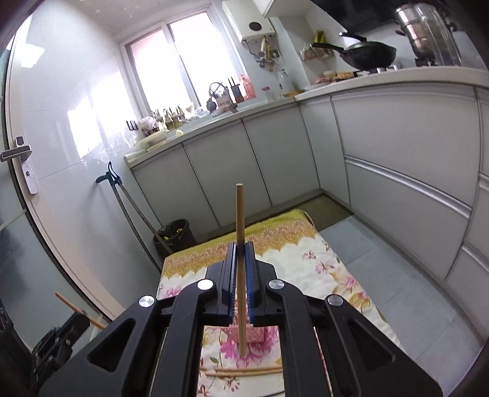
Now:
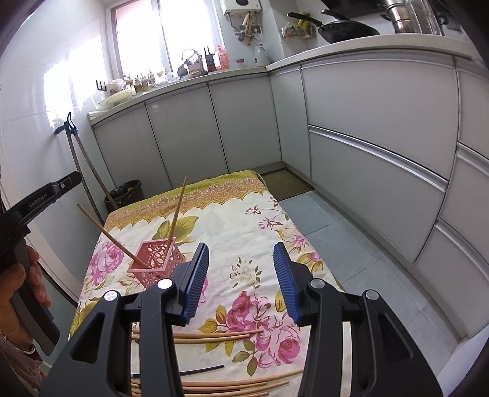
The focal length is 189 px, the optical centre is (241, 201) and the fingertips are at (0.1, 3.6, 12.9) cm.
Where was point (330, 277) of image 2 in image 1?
[375, 310]
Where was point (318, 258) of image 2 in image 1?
[366, 296]
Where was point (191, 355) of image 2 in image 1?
[262, 384]
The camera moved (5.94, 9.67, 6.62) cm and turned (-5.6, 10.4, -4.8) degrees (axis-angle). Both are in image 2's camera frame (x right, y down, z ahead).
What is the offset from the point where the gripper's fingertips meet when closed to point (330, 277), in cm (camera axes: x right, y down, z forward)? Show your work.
Same point in image 1: (375, 310)
Lens distortion: too large to triangulate
Depth ≈ 28.4 cm
Right of the camera ≈ 15.6 cm
Down from the camera ≈ 13.2 cm
From the fingertips = (right, down, depth) - fingertips = (15.6, 13.2, 28.4) - (0.1, 3.6, 12.9) = (15.5, 9.6, 15.5) cm
Between the fingers? no
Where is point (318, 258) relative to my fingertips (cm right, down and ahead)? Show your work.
Same point in image 1: (366, 296)
Lens distortion: too large to triangulate
Depth ≈ 32.7 cm
Right of the camera ≈ 14.8 cm
Down from the camera ≈ 10.8 cm
From the fingertips = (right, down, depth) - fingertips = (14.8, 10.8, 32.7) - (0.1, 3.6, 12.9) = (14.7, 7.2, 19.8) cm
Between the fingers? no
